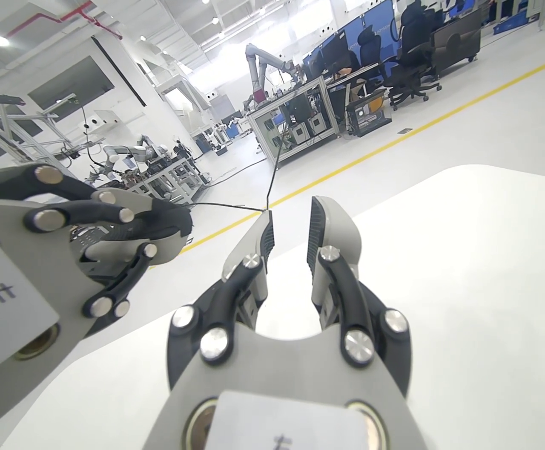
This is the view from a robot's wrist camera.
Prompt: Along the viewing direction, how far away is point <164, 273> (m)? Digits only.
Response: 2.10

Prompt: what depth is point <489, 356> at
(in m) Digits only.
Response: 0.17

Prompt: I'd like to know which is nearer the camera: point <405, 235> or point <299, 162>.
Response: point <405, 235>

Prompt: Point <373, 243> or point <288, 73>: which one is farther away from the camera?
Response: point <288, 73>

Prompt: What's the distance to point <444, 27> from the camera position (m)? Digits only.
Response: 2.84

Prompt: Checking: how far is point <288, 73> from point <299, 162> (m)? Digits only.
Response: 1.41

Prompt: Estimate how far point <164, 273> lies from point <444, 27> in the physical scene. (in m) Digits only.
Response: 5.12

Prompt: For the log: distance between point <489, 356> and point <405, 235> (m)? Digits only.
Response: 0.17

